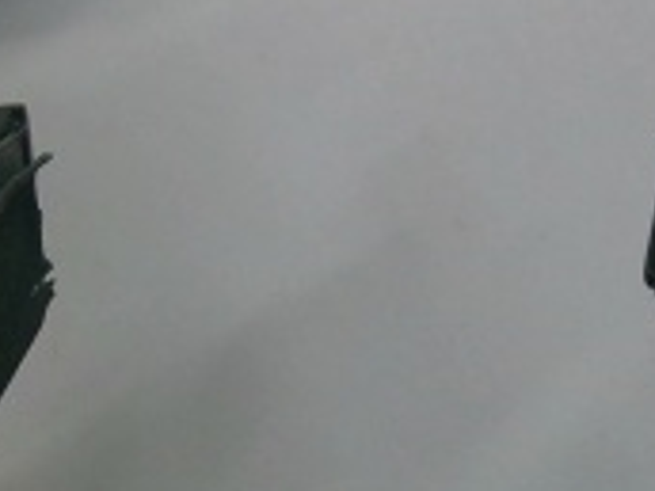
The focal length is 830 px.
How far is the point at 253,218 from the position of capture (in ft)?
0.542

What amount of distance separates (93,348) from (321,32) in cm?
9.2

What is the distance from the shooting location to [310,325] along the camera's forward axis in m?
0.156

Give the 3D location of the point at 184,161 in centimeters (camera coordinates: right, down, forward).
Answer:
(-3.0, -1.7, 16.9)

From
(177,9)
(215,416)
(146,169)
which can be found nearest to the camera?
(215,416)

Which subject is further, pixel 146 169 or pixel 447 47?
pixel 447 47

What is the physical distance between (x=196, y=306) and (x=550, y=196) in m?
0.080

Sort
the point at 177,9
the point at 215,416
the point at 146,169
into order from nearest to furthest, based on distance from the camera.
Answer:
the point at 215,416, the point at 146,169, the point at 177,9

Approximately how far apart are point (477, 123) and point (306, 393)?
0.075 metres

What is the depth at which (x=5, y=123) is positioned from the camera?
0.303 feet

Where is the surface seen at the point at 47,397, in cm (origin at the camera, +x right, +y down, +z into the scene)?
(-4.8, 2.6, 14.2)

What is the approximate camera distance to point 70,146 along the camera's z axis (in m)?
0.167

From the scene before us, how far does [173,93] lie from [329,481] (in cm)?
8.7

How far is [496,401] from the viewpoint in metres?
0.155

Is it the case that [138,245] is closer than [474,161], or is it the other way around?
[138,245]

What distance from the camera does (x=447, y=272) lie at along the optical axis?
6.56 inches

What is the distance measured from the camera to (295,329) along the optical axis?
155 millimetres

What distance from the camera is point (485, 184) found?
17.9cm

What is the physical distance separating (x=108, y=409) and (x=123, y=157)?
52 millimetres

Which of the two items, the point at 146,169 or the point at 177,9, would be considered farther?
the point at 177,9

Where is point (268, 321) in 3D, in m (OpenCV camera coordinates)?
(-0.011, 0.014, 0.155)

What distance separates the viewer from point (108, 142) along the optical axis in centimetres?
16.9

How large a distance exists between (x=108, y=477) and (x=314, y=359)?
4.1 centimetres
